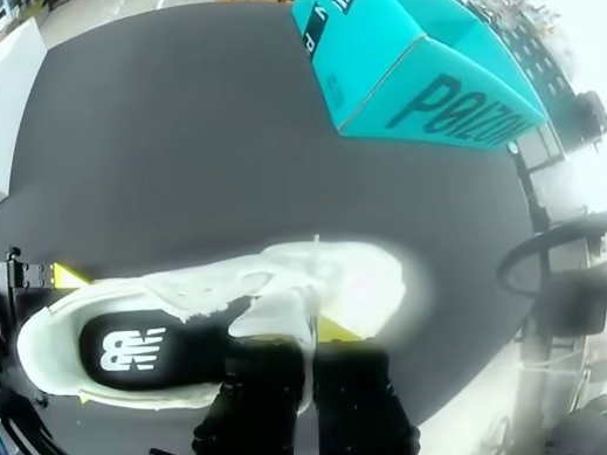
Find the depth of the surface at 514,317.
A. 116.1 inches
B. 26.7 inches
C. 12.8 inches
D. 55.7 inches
C

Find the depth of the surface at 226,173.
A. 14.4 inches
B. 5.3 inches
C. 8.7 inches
C

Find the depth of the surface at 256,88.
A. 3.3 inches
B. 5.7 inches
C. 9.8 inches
C

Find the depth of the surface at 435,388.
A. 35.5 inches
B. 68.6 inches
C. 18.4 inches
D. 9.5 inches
D

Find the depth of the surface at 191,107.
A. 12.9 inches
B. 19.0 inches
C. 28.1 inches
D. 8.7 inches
D

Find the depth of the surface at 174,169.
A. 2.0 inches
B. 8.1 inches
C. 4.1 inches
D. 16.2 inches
B

